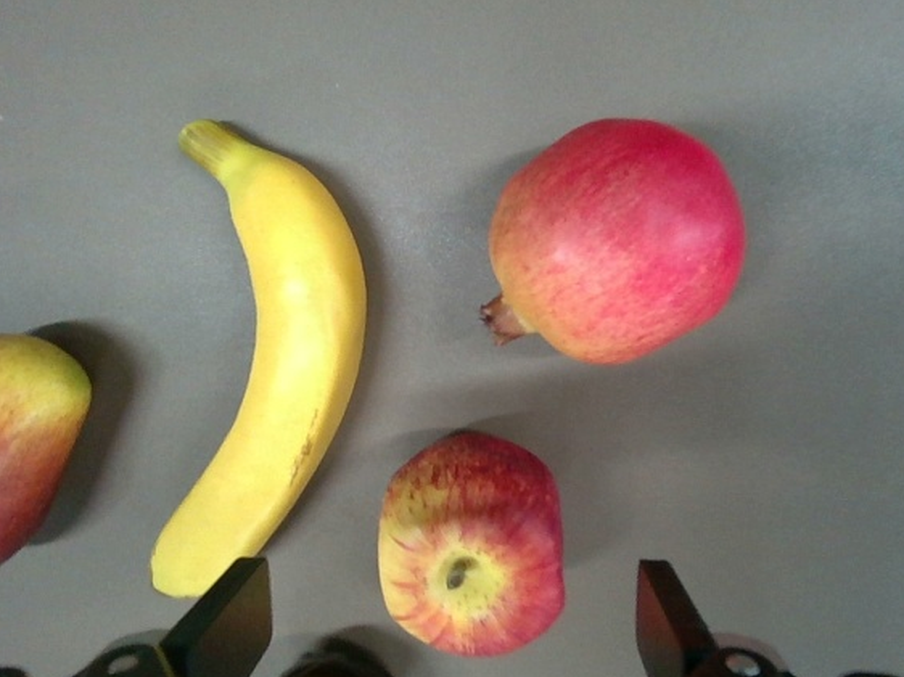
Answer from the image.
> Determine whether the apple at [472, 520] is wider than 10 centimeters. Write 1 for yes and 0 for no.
0
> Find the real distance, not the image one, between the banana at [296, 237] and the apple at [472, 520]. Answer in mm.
About 112 millimeters apart.
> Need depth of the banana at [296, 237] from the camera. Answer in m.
The camera is 0.21 meters from the banana at [296, 237].
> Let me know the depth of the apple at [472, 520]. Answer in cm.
Estimated at 20 centimeters.
